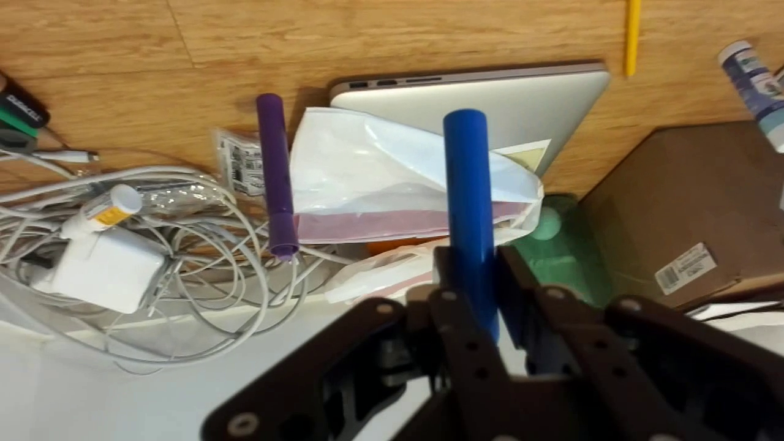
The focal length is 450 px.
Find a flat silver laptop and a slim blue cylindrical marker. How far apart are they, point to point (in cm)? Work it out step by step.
Flat silver laptop: at (520, 110), depth ≈ 35.5 cm
Slim blue cylindrical marker: at (470, 196), depth ≈ 16.2 cm
Gap across the image ≈ 10.7 cm
Depth gap = 35.5 - 16.2 = 19.3 cm
Distance = √(gap across the image² + depth gap²) = √(10.7² + 19.3²) = 22.1 cm
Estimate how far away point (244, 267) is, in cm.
45.0
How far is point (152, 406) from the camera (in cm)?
48.4
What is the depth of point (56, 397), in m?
0.47
